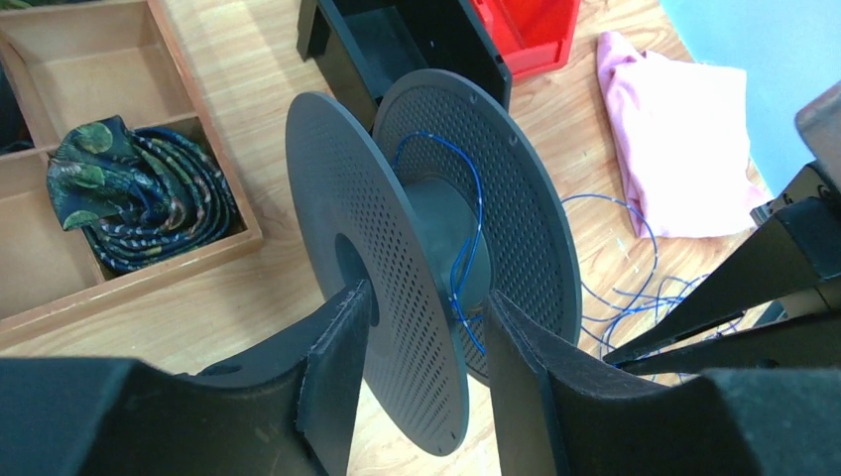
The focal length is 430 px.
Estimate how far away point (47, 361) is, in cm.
3.4
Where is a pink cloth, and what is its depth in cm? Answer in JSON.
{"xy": [672, 99], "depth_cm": 49.2}
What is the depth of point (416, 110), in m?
0.24
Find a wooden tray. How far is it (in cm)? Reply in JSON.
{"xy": [91, 59], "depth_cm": 29.5}
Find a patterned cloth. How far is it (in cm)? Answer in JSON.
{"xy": [138, 188], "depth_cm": 23.3}
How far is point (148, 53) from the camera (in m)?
0.31
